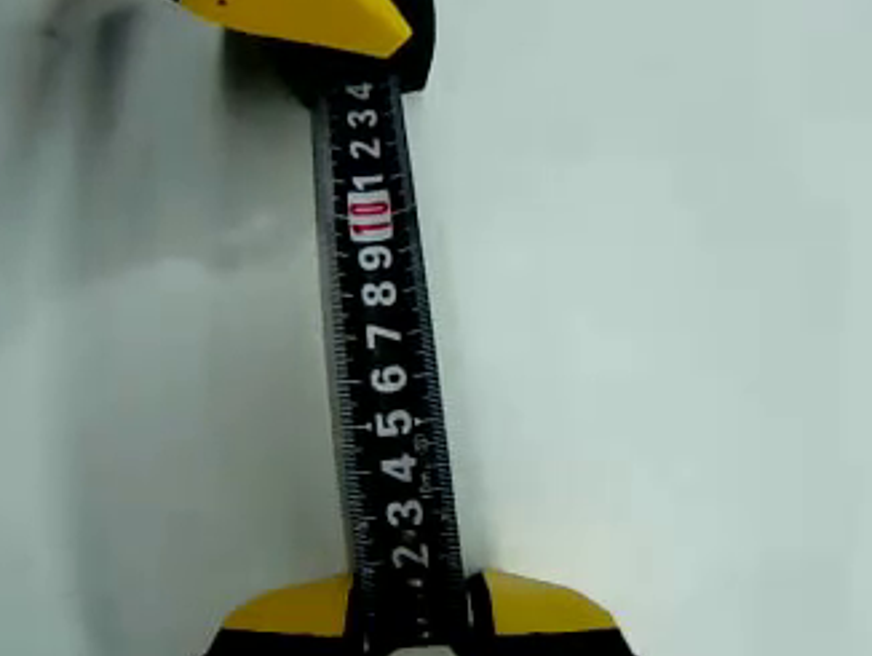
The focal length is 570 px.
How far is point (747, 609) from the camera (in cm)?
11.7
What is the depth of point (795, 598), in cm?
11.7
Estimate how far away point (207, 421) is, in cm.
13.6
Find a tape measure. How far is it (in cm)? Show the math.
Location: (391, 429)
Endpoints: (331, 374), (434, 361)
Span in pixels = √((434 - 331)² + (374 - 361)²) = 104 px
Real span ≈ 2.2 cm
Distance = focal length × real span / span in pixels = 570 × 2.2 / 104 = 12.1 cm
